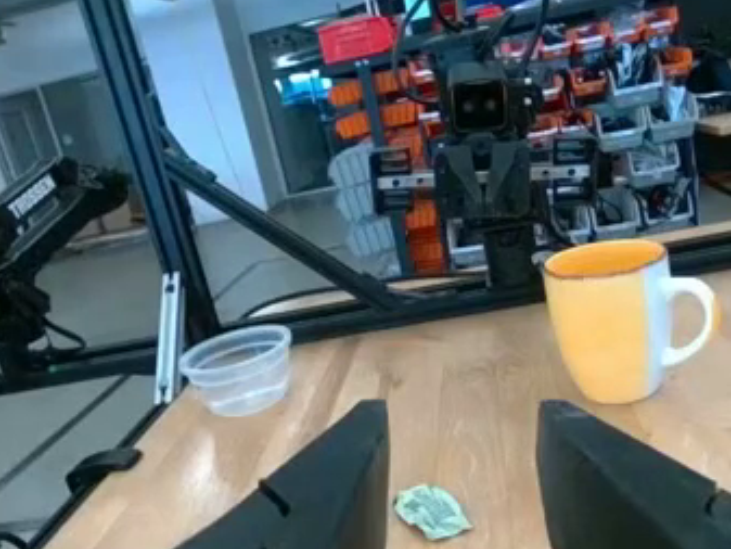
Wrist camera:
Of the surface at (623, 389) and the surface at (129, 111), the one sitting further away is the surface at (129, 111).
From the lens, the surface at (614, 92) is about 219.7 cm away.
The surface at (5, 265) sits 81.5 cm from the camera.
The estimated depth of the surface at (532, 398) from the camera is 53.5 cm.
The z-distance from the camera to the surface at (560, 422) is 9.4 cm.
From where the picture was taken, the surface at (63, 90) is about 554.6 cm away.
